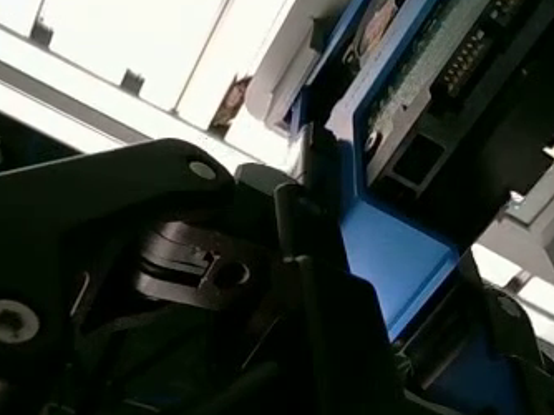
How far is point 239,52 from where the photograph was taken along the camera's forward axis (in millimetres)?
270

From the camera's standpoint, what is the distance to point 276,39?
0.26 meters

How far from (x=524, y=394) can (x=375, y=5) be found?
0.14 meters

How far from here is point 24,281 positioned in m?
0.07

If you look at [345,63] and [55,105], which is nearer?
[345,63]

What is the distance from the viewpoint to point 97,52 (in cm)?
27.5

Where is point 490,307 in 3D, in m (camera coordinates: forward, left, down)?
(0.119, -0.040, 0.019)

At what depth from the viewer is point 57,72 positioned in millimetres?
280

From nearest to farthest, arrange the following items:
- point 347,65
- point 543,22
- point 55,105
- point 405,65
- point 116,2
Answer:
point 543,22 < point 405,65 < point 347,65 < point 116,2 < point 55,105

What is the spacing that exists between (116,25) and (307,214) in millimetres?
184

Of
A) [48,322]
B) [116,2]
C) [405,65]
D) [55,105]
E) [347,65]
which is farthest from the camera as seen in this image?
[55,105]

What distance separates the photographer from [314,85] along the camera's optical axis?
0.725ft

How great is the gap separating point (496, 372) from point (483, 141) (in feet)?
0.14

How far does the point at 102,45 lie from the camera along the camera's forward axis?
0.896 ft

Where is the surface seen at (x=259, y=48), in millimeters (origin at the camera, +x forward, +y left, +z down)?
(270, 7, -64)

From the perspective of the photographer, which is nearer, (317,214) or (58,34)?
(317,214)

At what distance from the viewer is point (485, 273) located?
30.7cm

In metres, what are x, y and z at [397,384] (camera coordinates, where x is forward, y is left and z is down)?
(0.082, -0.015, 0.023)

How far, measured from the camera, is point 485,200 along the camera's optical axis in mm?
123

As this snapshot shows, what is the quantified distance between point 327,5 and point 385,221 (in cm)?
14.9

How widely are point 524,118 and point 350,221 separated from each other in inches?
1.44

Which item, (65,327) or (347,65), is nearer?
(65,327)

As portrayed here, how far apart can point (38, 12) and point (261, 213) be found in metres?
0.19
